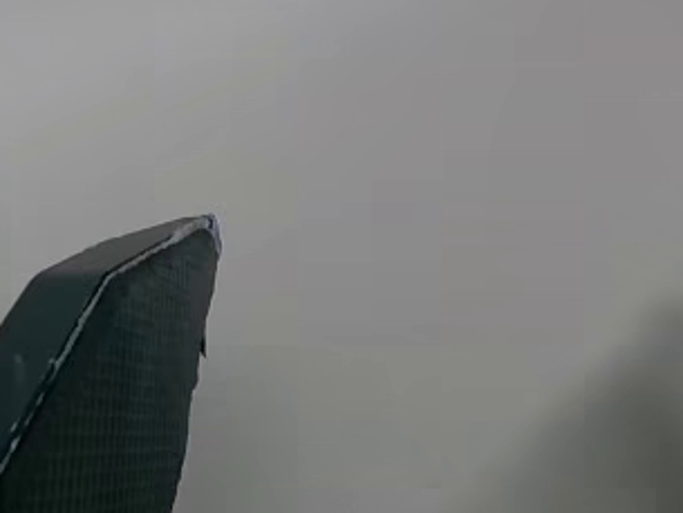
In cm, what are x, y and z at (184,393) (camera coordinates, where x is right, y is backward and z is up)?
(-1.6, -9.3, -1.4)

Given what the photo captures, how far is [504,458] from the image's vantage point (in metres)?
0.102

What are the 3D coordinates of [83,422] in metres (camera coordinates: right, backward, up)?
(-0.019, -0.071, -0.012)

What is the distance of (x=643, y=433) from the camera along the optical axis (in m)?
0.103

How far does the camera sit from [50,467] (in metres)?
0.067

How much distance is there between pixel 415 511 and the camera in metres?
0.099

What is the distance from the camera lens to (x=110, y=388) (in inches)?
2.98

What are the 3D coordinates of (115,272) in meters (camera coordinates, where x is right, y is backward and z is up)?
(-0.019, -0.079, -0.001)

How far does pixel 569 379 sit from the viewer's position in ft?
0.352

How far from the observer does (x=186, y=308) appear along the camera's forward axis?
9.4cm

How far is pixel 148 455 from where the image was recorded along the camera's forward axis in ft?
0.275

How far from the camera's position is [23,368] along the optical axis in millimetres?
69
